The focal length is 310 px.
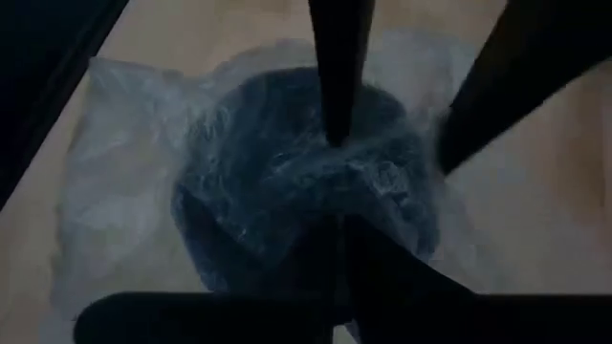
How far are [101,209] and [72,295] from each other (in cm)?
5.0

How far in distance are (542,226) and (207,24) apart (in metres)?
0.282

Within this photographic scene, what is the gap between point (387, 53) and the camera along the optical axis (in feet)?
0.776

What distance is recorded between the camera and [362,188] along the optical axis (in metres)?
0.116

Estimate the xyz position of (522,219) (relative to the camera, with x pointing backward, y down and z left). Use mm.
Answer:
(-212, 32, -146)

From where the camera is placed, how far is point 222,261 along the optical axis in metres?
0.116

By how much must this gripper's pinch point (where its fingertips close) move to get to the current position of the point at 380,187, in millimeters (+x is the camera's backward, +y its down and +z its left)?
(-7, -13, -16)

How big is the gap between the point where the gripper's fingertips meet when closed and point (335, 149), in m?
0.030

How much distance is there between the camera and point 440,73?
0.235 metres

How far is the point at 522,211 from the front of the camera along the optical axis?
0.213m

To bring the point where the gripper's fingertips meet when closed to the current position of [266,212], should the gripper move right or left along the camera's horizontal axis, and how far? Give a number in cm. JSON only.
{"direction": "left", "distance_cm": 2.7}

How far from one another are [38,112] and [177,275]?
143mm

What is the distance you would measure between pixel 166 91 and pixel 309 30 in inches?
4.52

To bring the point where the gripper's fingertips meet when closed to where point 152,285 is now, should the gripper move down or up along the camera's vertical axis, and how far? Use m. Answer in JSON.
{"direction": "down", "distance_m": 0.047}

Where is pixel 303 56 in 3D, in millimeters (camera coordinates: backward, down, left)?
(-231, -86, 4)

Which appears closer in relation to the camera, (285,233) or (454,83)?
(285,233)

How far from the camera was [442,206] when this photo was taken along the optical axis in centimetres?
20.9

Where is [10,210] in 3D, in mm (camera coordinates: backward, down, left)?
(-182, 22, 177)

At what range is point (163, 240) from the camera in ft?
0.619

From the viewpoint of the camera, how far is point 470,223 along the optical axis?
0.208 meters

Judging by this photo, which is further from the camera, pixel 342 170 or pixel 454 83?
pixel 454 83

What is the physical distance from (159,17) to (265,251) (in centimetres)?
21.1

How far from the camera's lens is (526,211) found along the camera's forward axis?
21.3 cm

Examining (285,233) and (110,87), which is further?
(110,87)

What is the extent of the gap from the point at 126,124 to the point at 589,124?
34.0 centimetres
